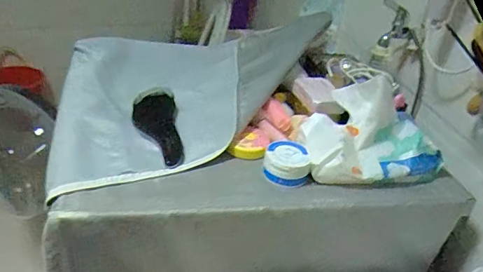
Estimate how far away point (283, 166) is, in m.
0.592
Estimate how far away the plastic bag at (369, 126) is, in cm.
64.6
